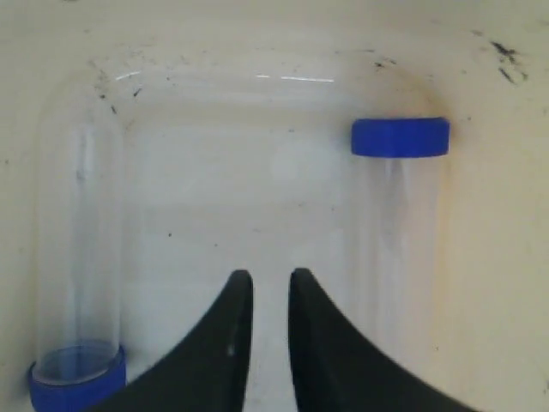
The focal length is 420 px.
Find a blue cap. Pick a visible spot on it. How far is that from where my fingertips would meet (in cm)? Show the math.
Where the fingertips would meet: pixel (271, 300), depth ≈ 12.0 cm
Blue cap: pixel (376, 137), depth ≈ 15.2 cm
Ahead = object depth − fingertip depth = 15.2 − 12.0 = 3.2 cm
Right of the fingertips ≈ 3.7 cm
Down from the fingertips ≈ -5.0 cm
Straight-line distance = √(ahead² + right² + down²) = √(3.2² + 3.7² + (-5.0)²) = 7.0 cm
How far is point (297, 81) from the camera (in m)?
0.168
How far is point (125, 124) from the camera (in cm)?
16.9
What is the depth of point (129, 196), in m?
0.173
